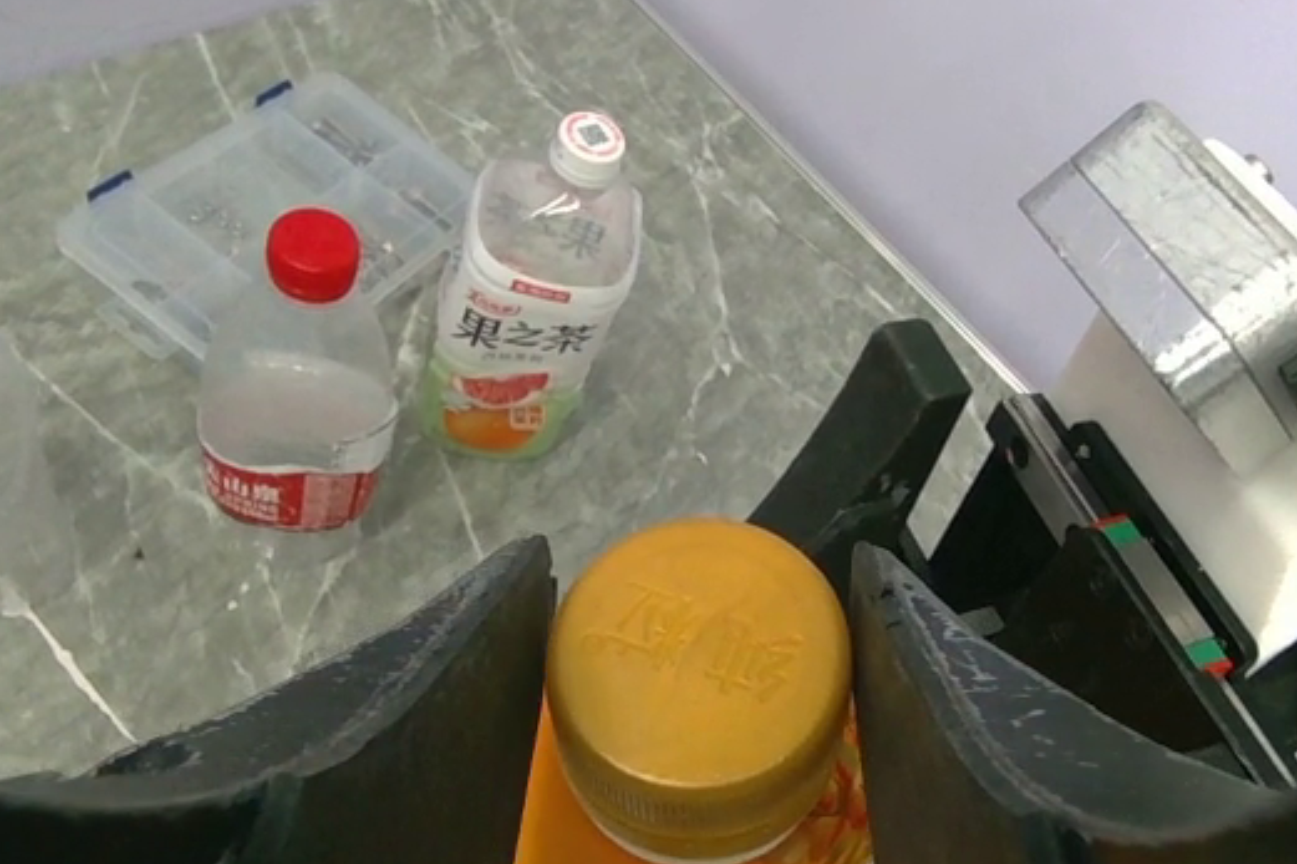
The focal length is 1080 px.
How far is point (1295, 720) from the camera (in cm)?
19.9
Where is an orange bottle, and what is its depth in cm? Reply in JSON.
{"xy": [690, 862], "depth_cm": 14.1}
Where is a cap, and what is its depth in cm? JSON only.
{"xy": [698, 643], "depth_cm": 13.3}
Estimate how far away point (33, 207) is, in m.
0.59
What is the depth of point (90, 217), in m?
0.55
